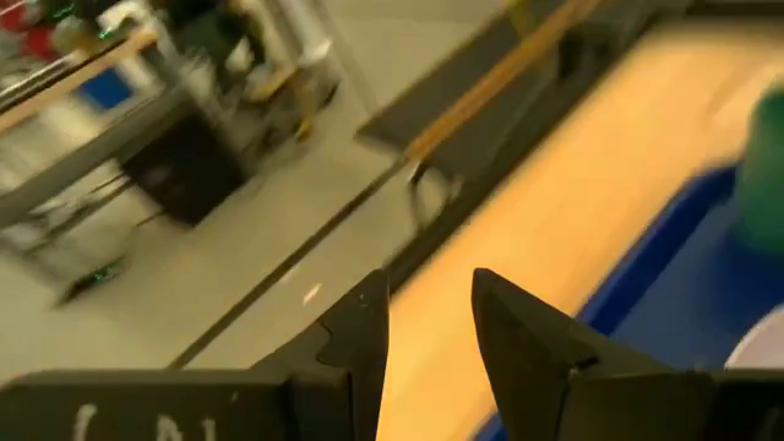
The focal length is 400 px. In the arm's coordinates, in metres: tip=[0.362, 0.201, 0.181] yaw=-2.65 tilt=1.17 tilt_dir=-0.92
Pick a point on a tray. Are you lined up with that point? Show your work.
Tray: at (690, 282)
Where the gripper would land, going straight down: below the picture
Offset right in the picture ≈ 0.135 m
Offset up in the picture ≈ 0.098 m
Picture right, in the arm's axes = (cos(yaw), sin(yaw)) = (cos(-2.65), sin(-2.65)) = (-0.882, -0.472)
Picture up, in the arm's axes = (-sin(yaw), cos(yaw)) = (0.472, -0.882)
Move = offset right * picture right + offset up * picture up = 0.135 * (-0.882, -0.472) + 0.098 * (0.472, -0.882) = (-0.073, -0.150) m
Target = tip + move = (0.362, 0.201) + (-0.073, -0.150) = (0.289, 0.051) m
Length of the move = sqrt((-0.073)^2 + (-0.150)^2) = 0.167 m
Lined up (within 0.02 m)? 0.167 >= 0.02, so no
